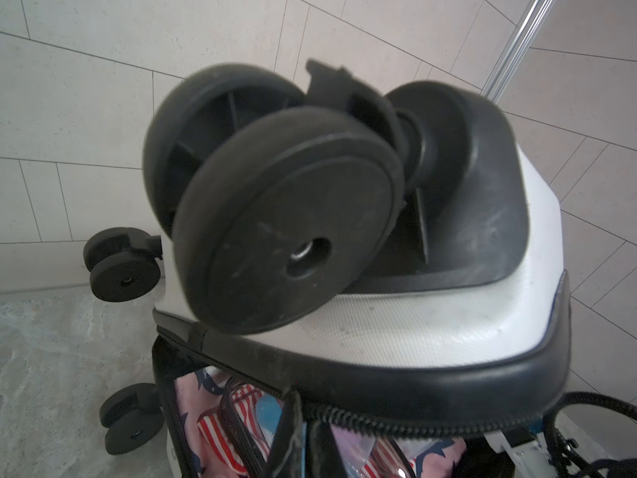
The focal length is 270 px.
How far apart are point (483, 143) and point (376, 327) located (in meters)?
0.058

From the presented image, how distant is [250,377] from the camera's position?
102mm

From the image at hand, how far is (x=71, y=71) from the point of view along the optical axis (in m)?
0.320

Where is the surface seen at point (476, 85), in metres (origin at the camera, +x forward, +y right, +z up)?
(0.699, 0.380, 0.346)

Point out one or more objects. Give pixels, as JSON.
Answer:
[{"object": "zipper band", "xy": [405, 418]}]

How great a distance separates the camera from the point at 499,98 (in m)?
0.701

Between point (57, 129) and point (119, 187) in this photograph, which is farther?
point (119, 187)

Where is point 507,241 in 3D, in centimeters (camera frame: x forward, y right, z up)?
(8.3, 5.5, -0.1)

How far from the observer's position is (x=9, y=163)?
32.5 centimetres

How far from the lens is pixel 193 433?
233 millimetres

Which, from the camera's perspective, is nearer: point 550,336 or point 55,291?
point 550,336

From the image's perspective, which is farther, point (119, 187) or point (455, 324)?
point (119, 187)

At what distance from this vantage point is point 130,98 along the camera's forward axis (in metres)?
0.362

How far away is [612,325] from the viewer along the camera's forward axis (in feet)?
1.800

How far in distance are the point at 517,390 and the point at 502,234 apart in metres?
0.041

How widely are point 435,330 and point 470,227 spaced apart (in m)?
0.030

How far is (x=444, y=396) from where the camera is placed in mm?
72

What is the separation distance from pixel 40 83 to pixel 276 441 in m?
0.467
